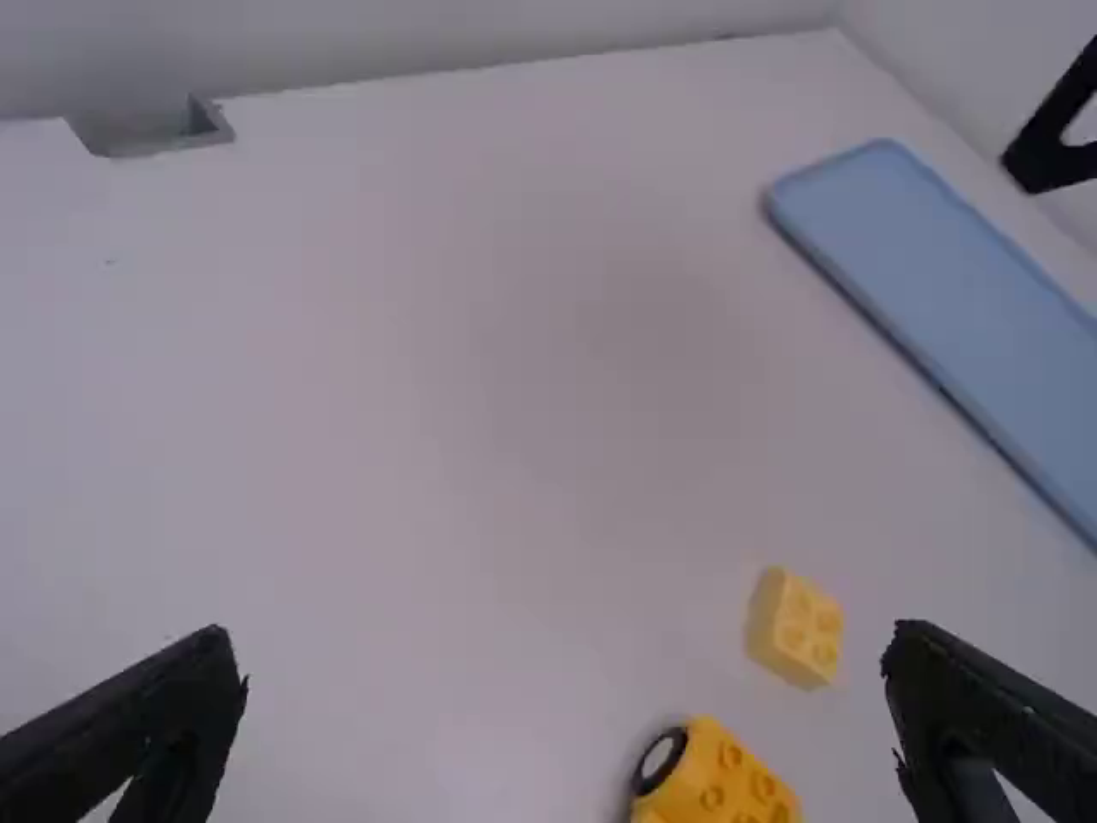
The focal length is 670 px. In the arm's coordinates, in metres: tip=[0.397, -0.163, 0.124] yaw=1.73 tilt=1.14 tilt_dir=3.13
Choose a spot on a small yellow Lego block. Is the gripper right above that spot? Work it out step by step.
Small yellow Lego block: pixel (794, 621)
Where the gripper would land: (395, 807)
Gap right in the image: about 0.161 m
Gap up in the image: about 0.076 m
Image right, in the arm's axes = (cos(yaw), sin(yaw)) = (cos(1.73), sin(1.73)) = (-0.159, 0.987)
Image up, in the arm's axes = (-sin(yaw), cos(yaw)) = (-0.987, -0.159)
Move = gap right * image right + gap up * image up = 0.161 * (-0.159, 0.987) + 0.076 * (-0.987, -0.159) = (-0.101, 0.147) m
Goal = tip + move = (0.397, -0.163) + (-0.101, 0.147) = (0.296, -0.016) m
Distance to move = sqrt((-0.101)^2 + 0.147^2) = 0.178 m
Lined up (within 0.02 m)? 0.178 >= 0.02, so no
